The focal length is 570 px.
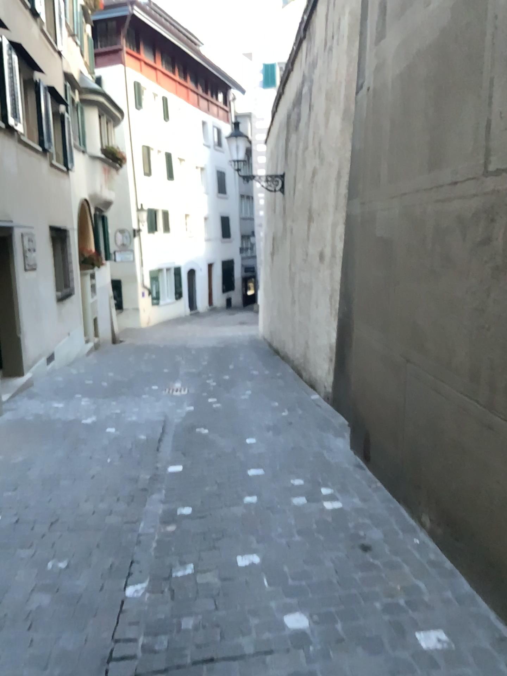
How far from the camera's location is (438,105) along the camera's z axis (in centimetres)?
264

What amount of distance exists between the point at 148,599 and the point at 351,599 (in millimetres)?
844

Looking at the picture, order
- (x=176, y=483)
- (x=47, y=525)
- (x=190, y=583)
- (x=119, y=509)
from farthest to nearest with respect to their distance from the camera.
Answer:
(x=176, y=483) → (x=119, y=509) → (x=47, y=525) → (x=190, y=583)

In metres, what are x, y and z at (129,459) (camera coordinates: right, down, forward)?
(-0.93, 0.98, 4.32)

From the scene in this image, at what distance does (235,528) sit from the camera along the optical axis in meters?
3.06

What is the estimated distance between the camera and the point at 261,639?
6.80ft

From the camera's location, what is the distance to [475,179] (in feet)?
7.46

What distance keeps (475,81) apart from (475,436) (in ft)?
4.64

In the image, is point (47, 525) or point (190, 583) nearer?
point (190, 583)

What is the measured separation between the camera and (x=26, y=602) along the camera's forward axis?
7.77 ft

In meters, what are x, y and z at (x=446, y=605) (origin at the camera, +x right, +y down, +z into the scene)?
(0.76, 1.07, 2.21)

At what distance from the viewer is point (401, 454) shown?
3.24m

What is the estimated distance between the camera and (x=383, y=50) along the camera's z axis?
3.53m

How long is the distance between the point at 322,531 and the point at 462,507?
0.80 metres

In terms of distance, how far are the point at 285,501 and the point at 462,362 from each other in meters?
1.48

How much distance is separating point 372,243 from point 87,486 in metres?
2.47

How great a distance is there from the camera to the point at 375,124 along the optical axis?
365cm

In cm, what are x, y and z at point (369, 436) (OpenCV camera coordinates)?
(81, 72, 391)

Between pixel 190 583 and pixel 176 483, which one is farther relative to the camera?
pixel 176 483

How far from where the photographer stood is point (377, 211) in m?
3.60

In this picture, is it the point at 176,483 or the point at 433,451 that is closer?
the point at 433,451

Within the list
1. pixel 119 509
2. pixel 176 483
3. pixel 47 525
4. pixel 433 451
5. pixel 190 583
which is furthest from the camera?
pixel 176 483

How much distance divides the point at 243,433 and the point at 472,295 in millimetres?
2905
